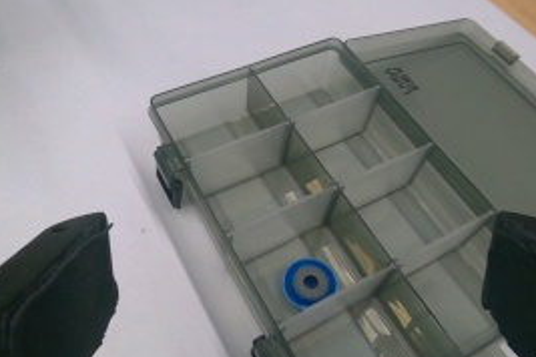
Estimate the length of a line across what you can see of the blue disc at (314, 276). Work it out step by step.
Actual span: about 2.7 cm
Edges: (286, 292), (330, 268)
Span in the image = sqrt((330 - 286)^2 + (292 - 268)^2) = 50 px
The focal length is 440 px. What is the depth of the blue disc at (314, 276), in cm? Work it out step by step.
Distance = focal length * actual span / span in the image = 440 * 2.7 / 50 = 23.8 cm
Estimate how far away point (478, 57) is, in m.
0.33
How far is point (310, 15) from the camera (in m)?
0.36
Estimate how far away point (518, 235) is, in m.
0.08
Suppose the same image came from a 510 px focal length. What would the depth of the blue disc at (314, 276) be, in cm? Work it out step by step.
Distance = focal length * actual span / span in the image = 510 * 2.7 / 50 = 27.5 cm
